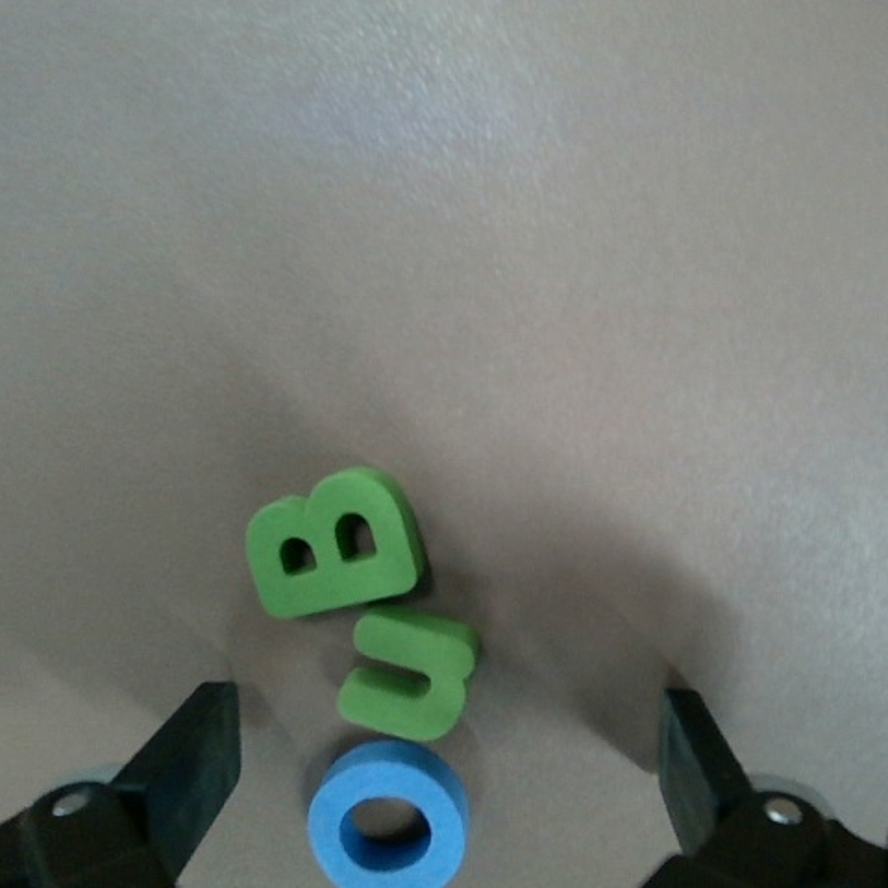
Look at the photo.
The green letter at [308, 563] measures 3.2 cm across.
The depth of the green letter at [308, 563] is 14.1 cm.
